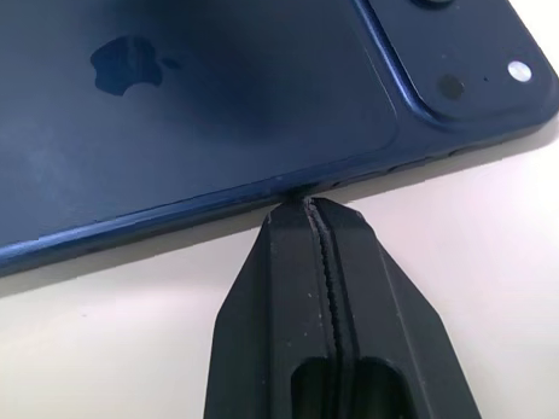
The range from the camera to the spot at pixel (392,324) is 6.3 cm.
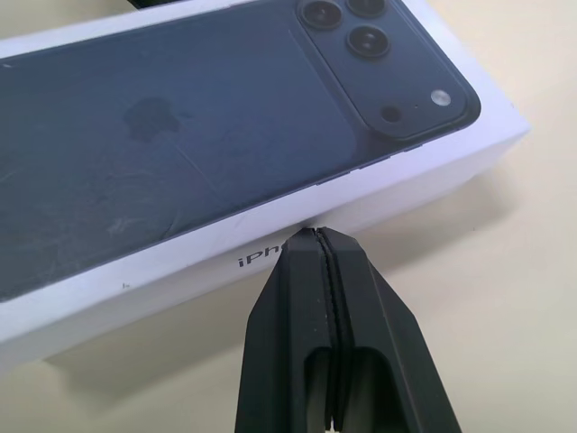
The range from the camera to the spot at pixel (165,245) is 8.4 cm.
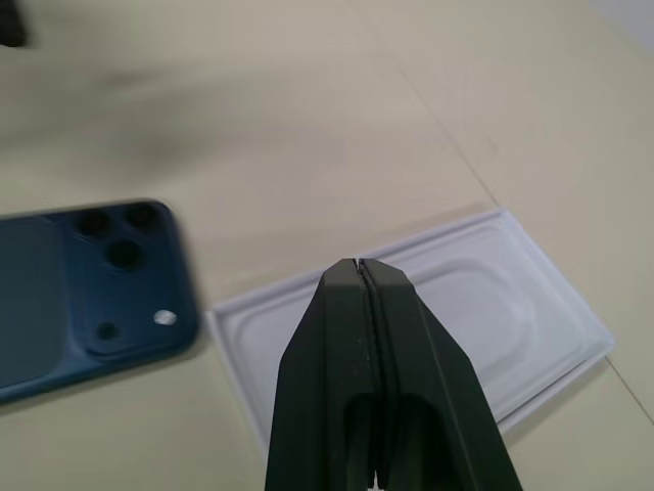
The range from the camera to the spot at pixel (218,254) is 18.8 cm.
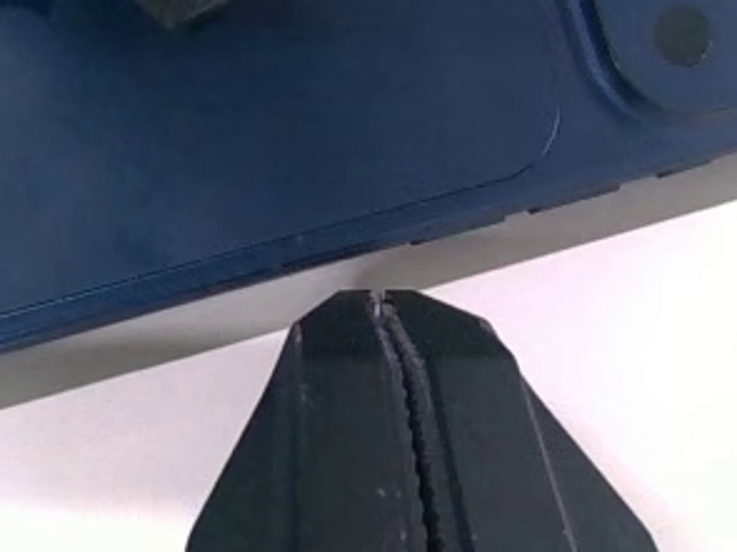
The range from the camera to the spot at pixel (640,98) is 10.6 cm.
